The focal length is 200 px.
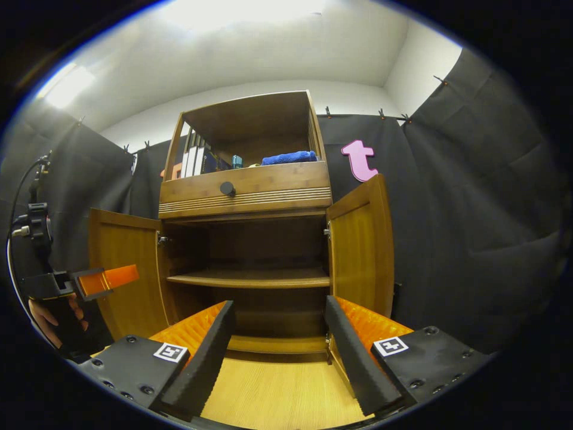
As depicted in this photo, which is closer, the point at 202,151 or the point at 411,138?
the point at 202,151

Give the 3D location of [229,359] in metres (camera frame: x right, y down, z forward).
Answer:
(-0.193, 0.585, 0.473)

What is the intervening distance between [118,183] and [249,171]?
3.890 feet

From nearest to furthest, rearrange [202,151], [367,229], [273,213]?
[367,229] < [273,213] < [202,151]

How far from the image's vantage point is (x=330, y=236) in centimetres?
49.9

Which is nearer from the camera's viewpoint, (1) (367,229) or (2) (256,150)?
(1) (367,229)

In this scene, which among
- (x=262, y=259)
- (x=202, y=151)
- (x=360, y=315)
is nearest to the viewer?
(x=360, y=315)

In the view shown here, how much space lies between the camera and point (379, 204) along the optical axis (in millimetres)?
235

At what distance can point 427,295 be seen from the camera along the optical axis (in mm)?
734

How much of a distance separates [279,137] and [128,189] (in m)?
1.21

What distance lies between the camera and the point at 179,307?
589 mm

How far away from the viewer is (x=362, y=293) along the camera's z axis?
0.29 meters

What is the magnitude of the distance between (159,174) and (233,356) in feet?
4.51

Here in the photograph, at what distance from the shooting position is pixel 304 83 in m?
1.91

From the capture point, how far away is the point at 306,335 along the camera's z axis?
2.109 ft

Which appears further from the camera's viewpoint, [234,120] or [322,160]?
[234,120]

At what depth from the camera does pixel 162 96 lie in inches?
66.10

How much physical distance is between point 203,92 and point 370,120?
6.984ft

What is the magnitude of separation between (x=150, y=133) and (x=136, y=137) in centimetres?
24.5

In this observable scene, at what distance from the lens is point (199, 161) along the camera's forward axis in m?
0.70

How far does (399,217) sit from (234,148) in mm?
1023

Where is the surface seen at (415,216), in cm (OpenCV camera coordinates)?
(69.7, 0.4, 86.4)

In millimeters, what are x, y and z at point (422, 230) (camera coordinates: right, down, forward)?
(731, 86, 840)
